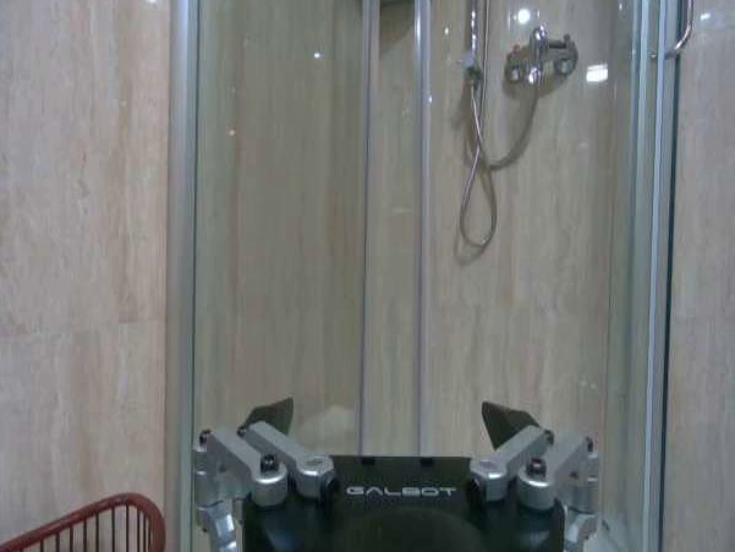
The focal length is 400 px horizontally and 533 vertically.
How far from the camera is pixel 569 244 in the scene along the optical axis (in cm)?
117.3

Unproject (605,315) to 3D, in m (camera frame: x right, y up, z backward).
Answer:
(0.677, -0.082, -1.131)

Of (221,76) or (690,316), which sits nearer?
(221,76)

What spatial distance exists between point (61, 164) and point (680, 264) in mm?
1374

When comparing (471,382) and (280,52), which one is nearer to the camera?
(280,52)

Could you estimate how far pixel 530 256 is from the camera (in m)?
1.212

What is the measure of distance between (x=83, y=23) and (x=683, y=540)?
1543 mm

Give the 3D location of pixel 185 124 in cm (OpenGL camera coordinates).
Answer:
(-32.4, 20.3, -71.1)

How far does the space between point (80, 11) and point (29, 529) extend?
542 mm

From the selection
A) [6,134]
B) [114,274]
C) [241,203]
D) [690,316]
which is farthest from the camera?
[690,316]

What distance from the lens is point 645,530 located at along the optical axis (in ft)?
2.512

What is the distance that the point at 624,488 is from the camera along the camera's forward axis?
910 mm

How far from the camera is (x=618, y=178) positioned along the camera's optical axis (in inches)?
44.06

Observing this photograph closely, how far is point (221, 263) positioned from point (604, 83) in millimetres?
1123

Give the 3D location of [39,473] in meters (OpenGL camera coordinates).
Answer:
(-0.444, -0.200, -0.541)

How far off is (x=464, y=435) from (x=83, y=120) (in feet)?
3.709

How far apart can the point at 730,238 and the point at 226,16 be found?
126.9 centimetres

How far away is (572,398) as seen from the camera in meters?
1.151

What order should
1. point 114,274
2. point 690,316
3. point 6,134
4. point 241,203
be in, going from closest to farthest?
point 6,134 < point 114,274 < point 241,203 < point 690,316

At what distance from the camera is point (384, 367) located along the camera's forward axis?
58.5 cm

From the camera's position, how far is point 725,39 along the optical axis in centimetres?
105.2

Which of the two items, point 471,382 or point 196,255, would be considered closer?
point 196,255

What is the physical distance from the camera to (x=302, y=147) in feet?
2.148
